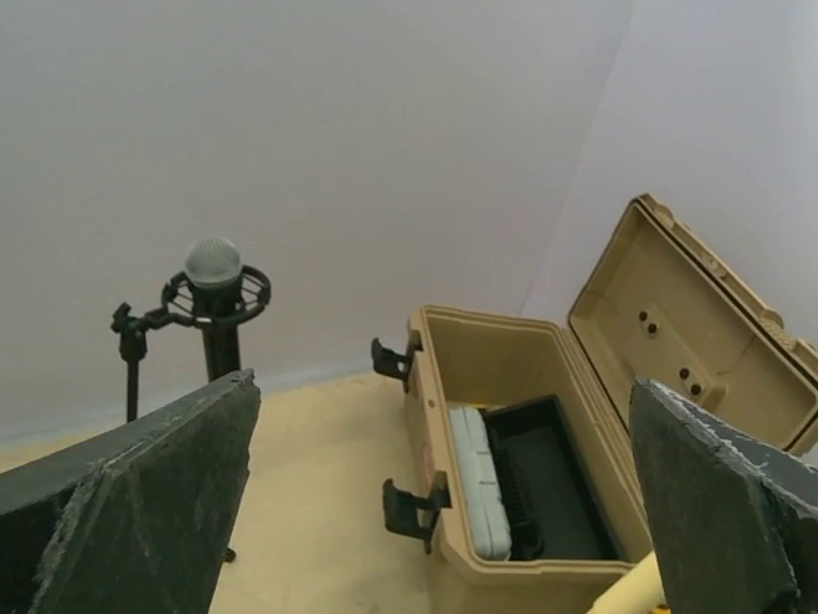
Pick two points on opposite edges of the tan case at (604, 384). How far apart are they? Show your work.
True span ~ 43.8 cm
Opposite edges: (410, 535), (740, 280)
Span in the image = sqrt((740 - 410)**2 + (535 - 280)**2) = 417 px
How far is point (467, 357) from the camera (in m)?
0.972
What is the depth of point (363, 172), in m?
0.871
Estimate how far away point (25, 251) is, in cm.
66.9
